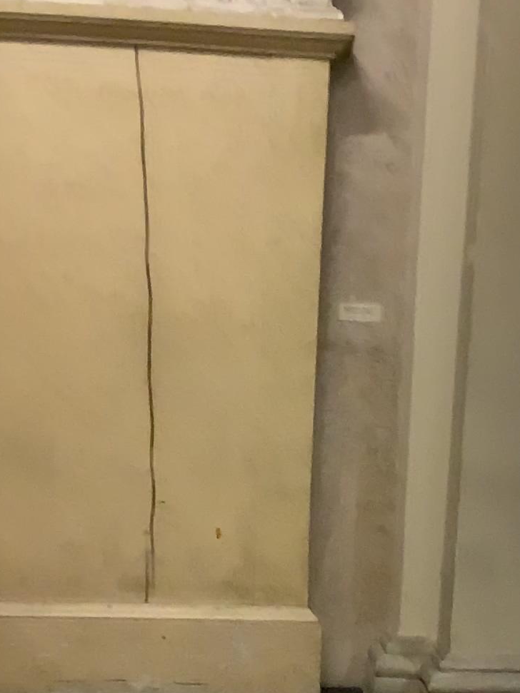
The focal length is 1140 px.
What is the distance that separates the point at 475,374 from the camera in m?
4.39

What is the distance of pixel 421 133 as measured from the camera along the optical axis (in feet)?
15.0

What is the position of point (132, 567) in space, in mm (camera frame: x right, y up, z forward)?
(-507, -878, 4508)

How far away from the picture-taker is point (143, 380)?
4.48m

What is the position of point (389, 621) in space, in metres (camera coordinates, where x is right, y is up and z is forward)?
(0.54, -1.15, 4.69)

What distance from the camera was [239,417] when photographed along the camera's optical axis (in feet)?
14.7

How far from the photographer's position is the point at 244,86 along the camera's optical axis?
445 centimetres

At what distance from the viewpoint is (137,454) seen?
4489mm

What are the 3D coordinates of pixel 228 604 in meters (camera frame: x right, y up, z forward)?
(-0.13, -1.03, 4.50)

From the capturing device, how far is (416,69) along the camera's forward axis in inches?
182

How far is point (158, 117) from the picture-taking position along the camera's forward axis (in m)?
4.44

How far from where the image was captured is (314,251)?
468 cm

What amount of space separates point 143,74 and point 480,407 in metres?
1.80
